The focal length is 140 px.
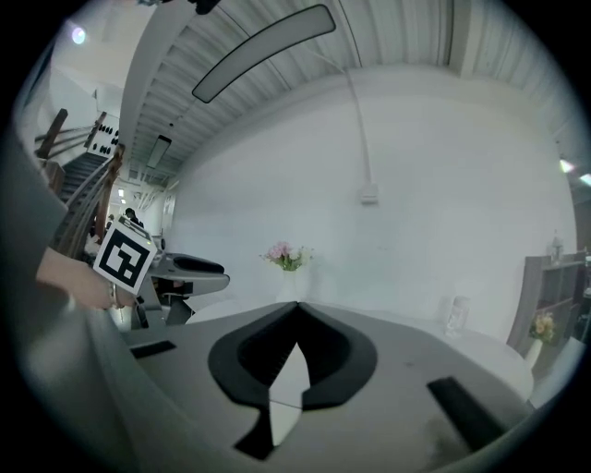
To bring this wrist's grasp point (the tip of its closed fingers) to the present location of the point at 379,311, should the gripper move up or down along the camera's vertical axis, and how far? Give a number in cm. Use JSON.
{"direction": "down", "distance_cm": 33.7}

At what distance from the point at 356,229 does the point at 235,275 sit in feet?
3.173

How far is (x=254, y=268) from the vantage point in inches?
37.91

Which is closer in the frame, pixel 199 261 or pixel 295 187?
pixel 199 261

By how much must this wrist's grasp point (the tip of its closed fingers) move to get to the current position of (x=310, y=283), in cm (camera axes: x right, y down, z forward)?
(8.4, 23.2, 65.8)

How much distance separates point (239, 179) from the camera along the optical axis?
1.141 metres

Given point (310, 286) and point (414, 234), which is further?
point (310, 286)

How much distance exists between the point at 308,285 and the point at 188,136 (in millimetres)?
2604

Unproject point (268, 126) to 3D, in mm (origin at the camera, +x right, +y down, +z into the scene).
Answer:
(-263, -975, 1066)

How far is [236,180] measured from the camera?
1.157 meters

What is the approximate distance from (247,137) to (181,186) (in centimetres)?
168.6

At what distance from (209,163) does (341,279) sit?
1.933 metres

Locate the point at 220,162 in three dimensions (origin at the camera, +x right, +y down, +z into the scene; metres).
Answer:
(-0.870, -0.806, 1.355)

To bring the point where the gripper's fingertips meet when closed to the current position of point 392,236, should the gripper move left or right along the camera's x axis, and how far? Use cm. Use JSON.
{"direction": "right", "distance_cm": 47.2}

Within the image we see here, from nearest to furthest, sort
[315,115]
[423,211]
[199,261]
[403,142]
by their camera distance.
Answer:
[199,261] → [423,211] → [403,142] → [315,115]

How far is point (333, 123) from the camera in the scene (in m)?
0.785

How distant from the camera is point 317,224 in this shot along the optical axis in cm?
78.0

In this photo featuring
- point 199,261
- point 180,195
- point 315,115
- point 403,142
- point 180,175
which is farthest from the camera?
point 180,175

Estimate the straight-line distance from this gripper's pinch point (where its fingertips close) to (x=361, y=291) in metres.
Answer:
0.672

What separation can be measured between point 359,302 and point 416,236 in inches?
16.86

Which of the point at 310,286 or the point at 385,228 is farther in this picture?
the point at 310,286

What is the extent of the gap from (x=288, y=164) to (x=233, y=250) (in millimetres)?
799

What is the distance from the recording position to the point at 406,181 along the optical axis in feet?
1.897

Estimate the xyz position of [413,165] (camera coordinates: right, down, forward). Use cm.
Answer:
(61.0, -35.6, 56.3)

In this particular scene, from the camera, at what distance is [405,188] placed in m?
0.580

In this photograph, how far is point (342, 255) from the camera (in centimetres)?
70.3

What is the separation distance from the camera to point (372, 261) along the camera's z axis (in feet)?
2.072
